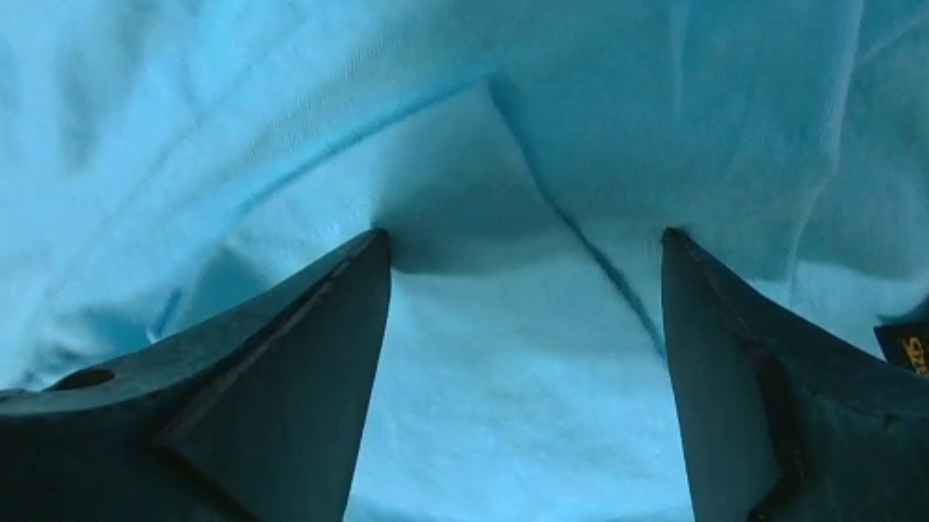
- the small label at (918, 348) L-R distance from jaws: Right by 81 mm.
